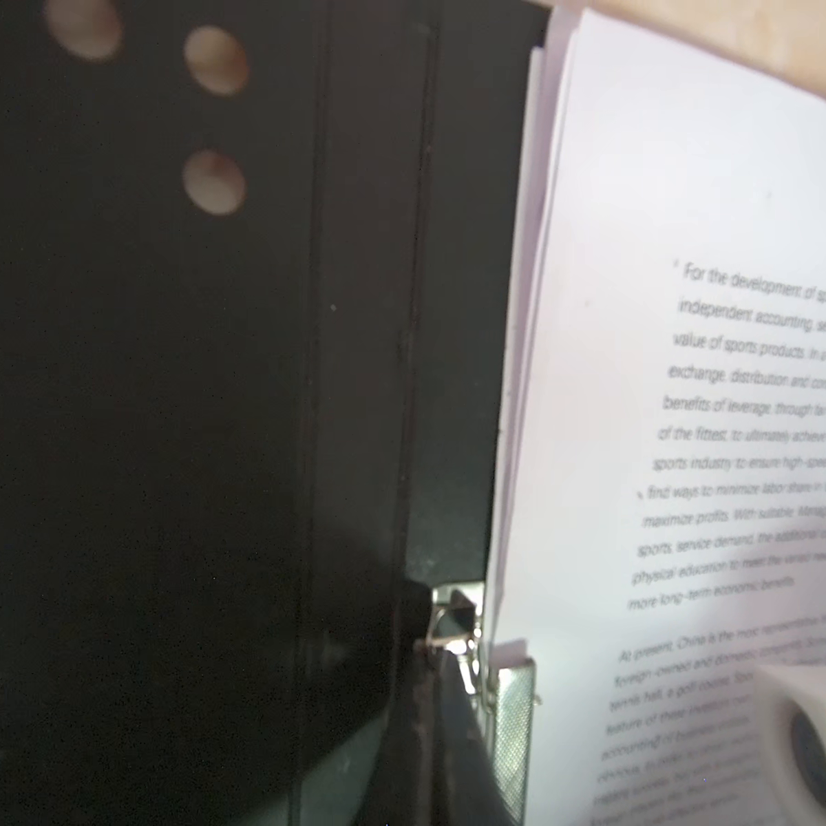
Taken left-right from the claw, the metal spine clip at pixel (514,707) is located 2 centimetres right.
